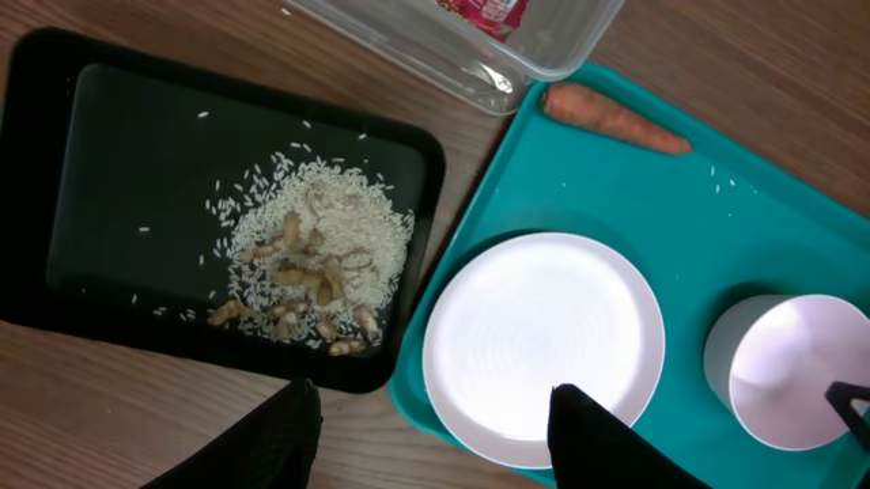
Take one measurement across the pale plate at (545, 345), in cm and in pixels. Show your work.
Actual size ~ 18.6 cm
Edge pixels: (432, 403), (650, 289)
Apparent size = sqrt((650 - 432)**2 + (403 - 289)**2) = 246 px
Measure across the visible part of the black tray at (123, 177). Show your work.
Actual size ~ 19.8 cm
Edge pixels: (168, 353), (236, 80)
Apparent size = sqrt((236 - 168)**2 + (353 - 80)**2) = 281 px
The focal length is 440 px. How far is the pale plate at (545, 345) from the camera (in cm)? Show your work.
Distance = focal length * actual size / apparent size = 440 * 18.6 / 246 = 33.3 cm
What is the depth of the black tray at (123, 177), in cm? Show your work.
Distance = focal length * actual size / apparent size = 440 * 19.8 / 281 = 31.0 cm
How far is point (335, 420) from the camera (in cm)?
34.8
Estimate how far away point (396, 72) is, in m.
0.317
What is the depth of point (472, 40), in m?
0.237
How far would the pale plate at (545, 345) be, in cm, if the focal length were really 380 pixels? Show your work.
Distance = focal length * actual size / apparent size = 380 * 18.6 / 246 = 28.7 cm
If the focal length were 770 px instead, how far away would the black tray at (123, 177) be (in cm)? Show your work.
Distance = focal length * actual size / apparent size = 770 * 19.8 / 281 = 54.3 cm
